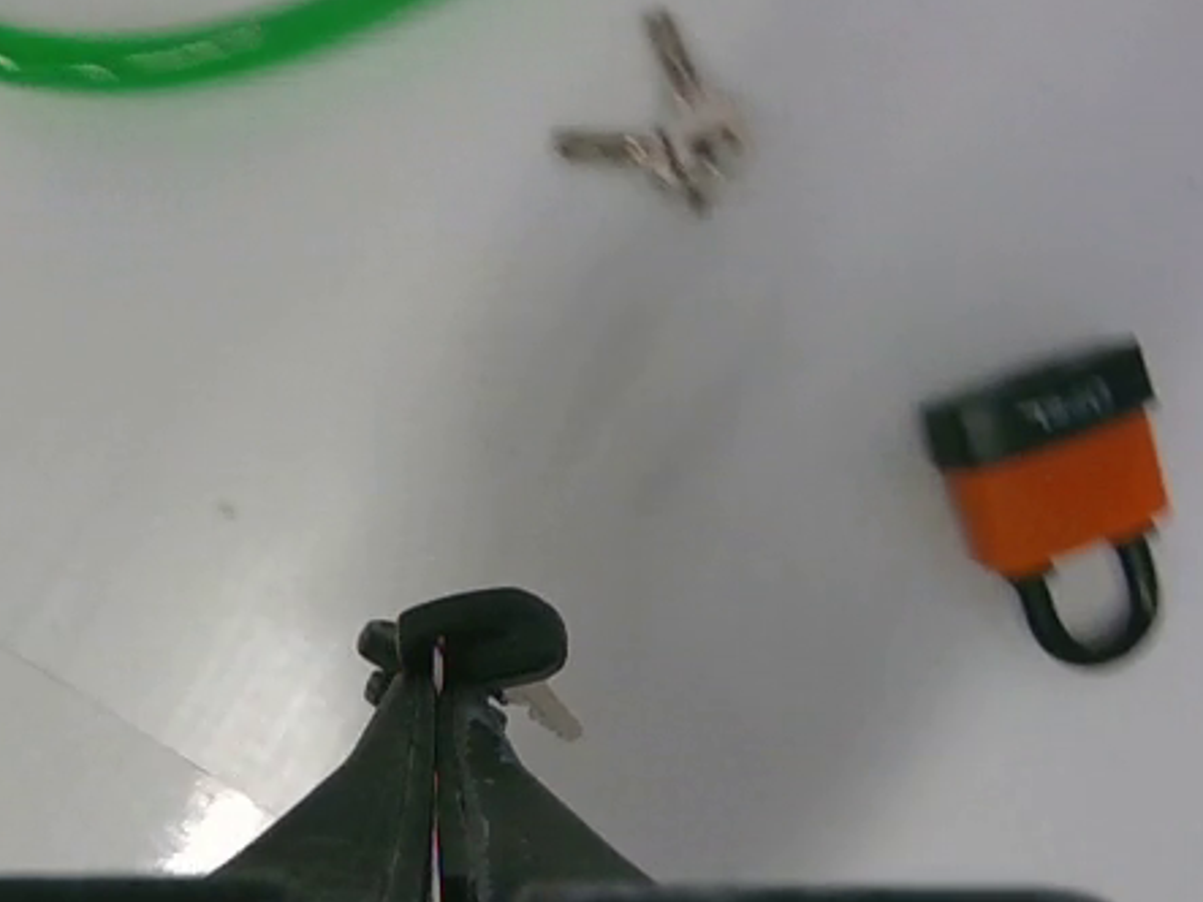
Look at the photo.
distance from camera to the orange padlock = 23 cm.
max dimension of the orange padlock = 7 cm.
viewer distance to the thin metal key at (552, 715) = 24 cm.
